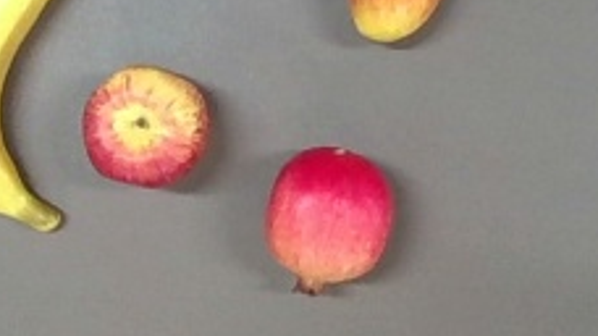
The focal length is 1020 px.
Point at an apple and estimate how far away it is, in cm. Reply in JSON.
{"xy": [145, 114], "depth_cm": 57.9}
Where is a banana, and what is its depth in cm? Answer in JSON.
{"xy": [6, 3], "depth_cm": 60.5}
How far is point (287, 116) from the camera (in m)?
0.635
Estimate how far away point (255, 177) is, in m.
0.642
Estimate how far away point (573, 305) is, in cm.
63.1
